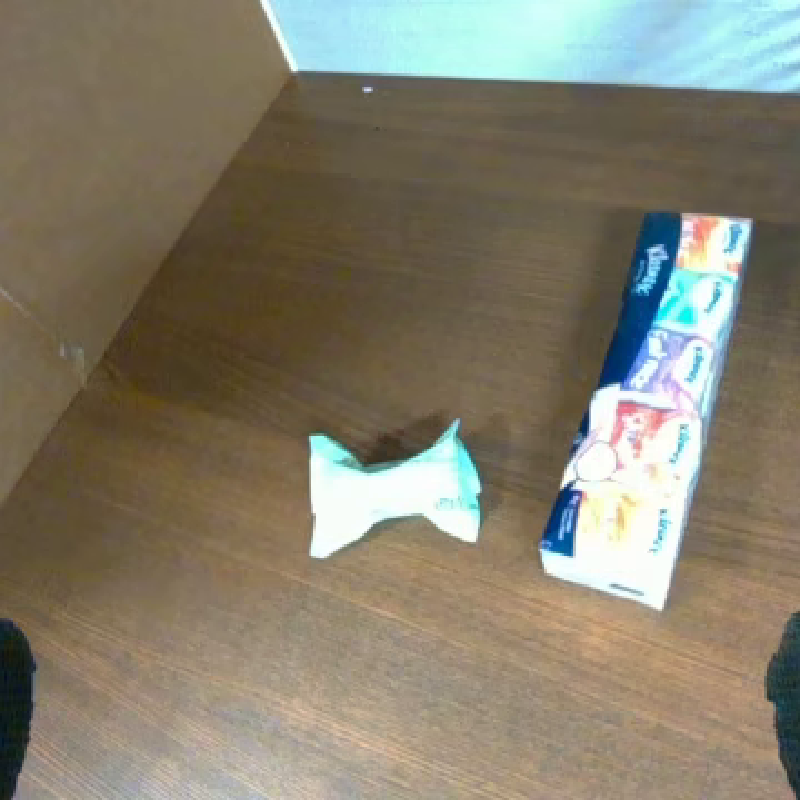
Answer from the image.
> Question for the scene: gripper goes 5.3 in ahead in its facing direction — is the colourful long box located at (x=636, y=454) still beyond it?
yes
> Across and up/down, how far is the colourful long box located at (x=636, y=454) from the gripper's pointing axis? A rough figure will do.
right: 5 in, down: 6 in
